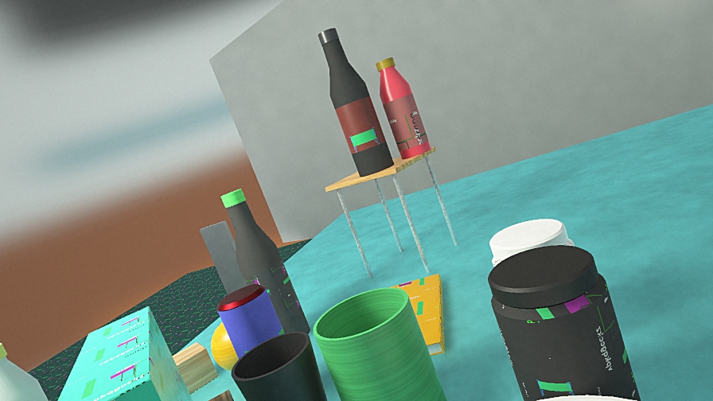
<question>From where this photo was taken, how far away is the bottle @ (355, 110)?</question>
<answer>Roughly 67.9 cm.</answer>
<question>How much depth separates point (343, 396) from the cube @ (195, 367)?</question>
<answer>Roughly 23.4 cm.</answer>
<question>Could you estimate how far the mug @ (379, 350) is from the camera?</question>
<answer>Roughly 33.9 cm.</answer>
<question>Point (601, 192) or point (169, 364), farther from camera?</question>
<answer>Point (601, 192).</answer>
